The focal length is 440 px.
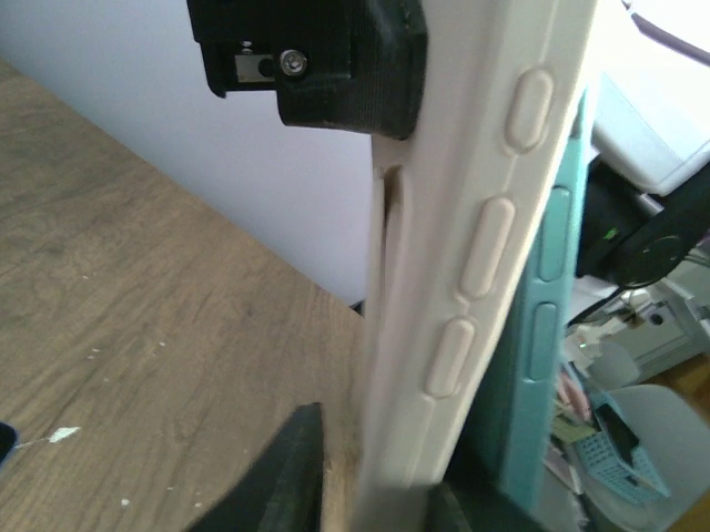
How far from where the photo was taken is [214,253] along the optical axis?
59.9 centimetres

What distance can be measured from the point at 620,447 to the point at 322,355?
84.6 centimetres

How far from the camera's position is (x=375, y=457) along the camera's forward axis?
0.064 m

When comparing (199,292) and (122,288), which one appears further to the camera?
(199,292)

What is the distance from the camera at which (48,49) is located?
62.3 centimetres

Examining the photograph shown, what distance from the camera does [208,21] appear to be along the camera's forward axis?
0.414 ft

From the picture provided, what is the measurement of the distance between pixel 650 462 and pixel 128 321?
3.970 feet

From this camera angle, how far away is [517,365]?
6.4cm

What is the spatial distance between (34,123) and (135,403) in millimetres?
395

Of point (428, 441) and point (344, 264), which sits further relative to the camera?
point (344, 264)

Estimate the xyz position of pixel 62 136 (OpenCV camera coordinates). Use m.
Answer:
(-0.379, -0.170, 0.548)

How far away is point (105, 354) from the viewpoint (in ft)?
1.281

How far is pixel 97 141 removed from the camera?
590mm

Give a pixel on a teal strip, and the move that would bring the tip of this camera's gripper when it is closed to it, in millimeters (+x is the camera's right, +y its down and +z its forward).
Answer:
(551, 333), offset (28, -25, -31)

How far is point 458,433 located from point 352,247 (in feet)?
2.320

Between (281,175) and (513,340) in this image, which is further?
(281,175)

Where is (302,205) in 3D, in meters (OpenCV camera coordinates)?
(-0.096, -0.107, 0.728)

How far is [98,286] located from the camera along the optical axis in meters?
0.434
